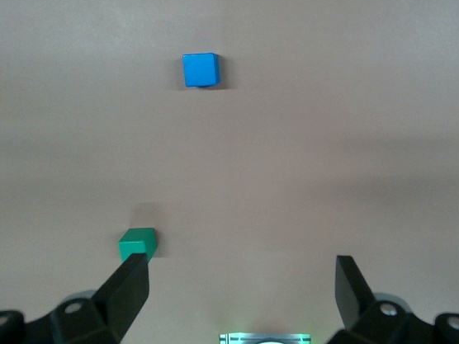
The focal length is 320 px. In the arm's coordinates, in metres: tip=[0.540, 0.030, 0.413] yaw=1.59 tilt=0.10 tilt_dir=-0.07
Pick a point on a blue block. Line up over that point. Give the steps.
Blue block: at (201, 67)
Where the gripper would land: (259, 130)
Offset right in the image ~ -0.088 m
Offset up in the image ~ 0.109 m
Image right, in the arm's axes = (cos(yaw), sin(yaw)) = (cos(1.59), sin(1.59)) = (-0.019, 1.000)
Image up, in the arm's axes = (-sin(yaw), cos(yaw)) = (-1.000, -0.019)
Move = offset right * image right + offset up * image up = -0.088 * (-0.019, 1.000) + 0.109 * (-1.000, -0.019) = (-0.107, -0.090) m
Goal = tip + move = (0.540, 0.030) + (-0.107, -0.090) = (0.433, -0.060) m
Distance to move = sqrt((-0.107)**2 + (-0.090)**2) = 0.140 m
Lined up before the move (within 0.02 m)? 0.140 >= 0.02, so no
